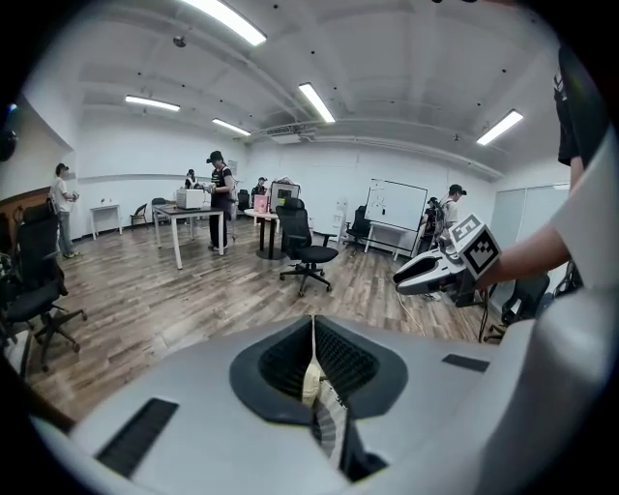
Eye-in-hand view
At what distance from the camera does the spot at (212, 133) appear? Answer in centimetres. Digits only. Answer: 337
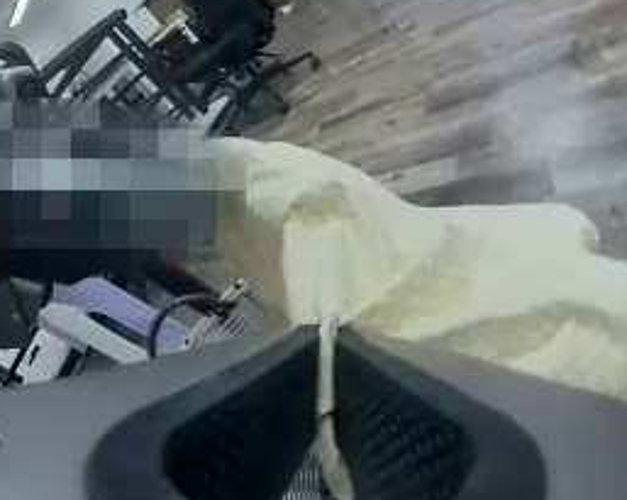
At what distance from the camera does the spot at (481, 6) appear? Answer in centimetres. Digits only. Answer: 118
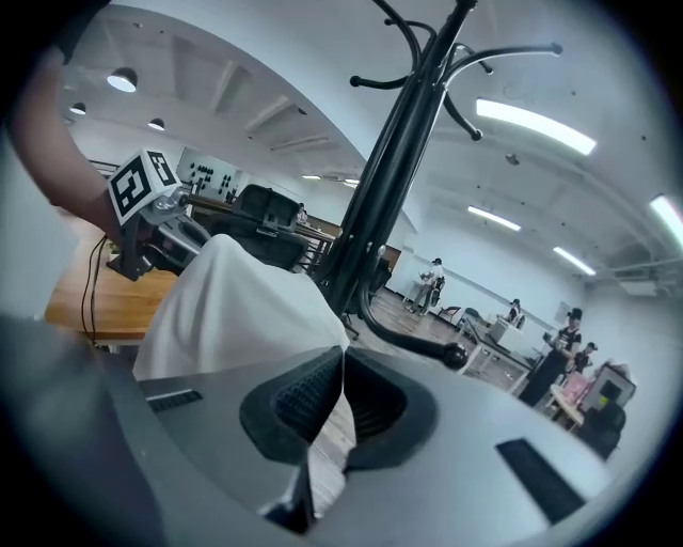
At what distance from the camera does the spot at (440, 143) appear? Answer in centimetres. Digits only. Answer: 219
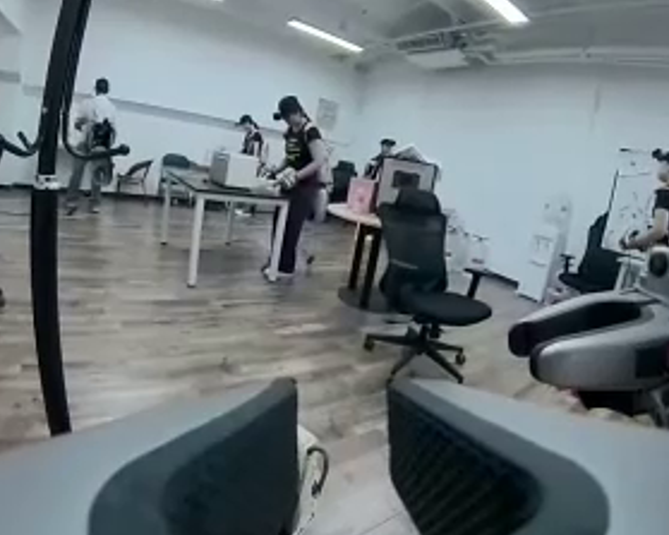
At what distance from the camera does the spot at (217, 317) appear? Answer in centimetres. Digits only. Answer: 226
